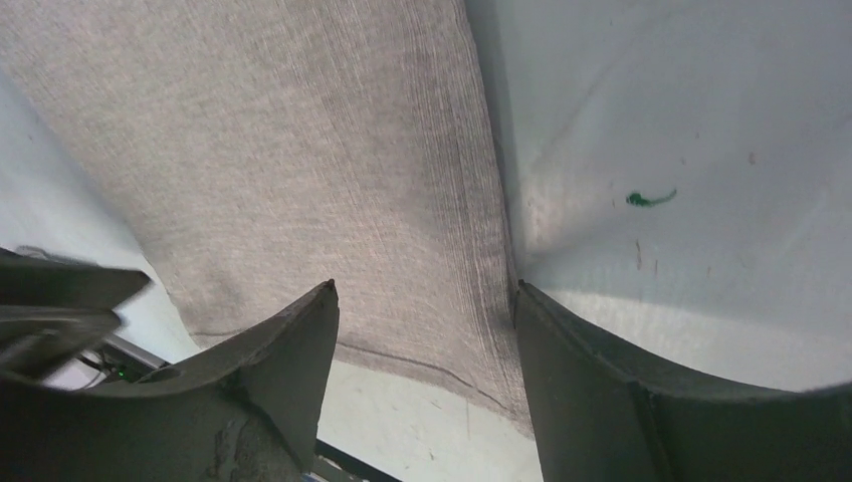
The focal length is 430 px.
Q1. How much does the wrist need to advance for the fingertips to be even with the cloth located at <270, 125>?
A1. The cloth located at <270, 125>: 6.2 centimetres.

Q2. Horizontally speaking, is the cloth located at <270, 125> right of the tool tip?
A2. No

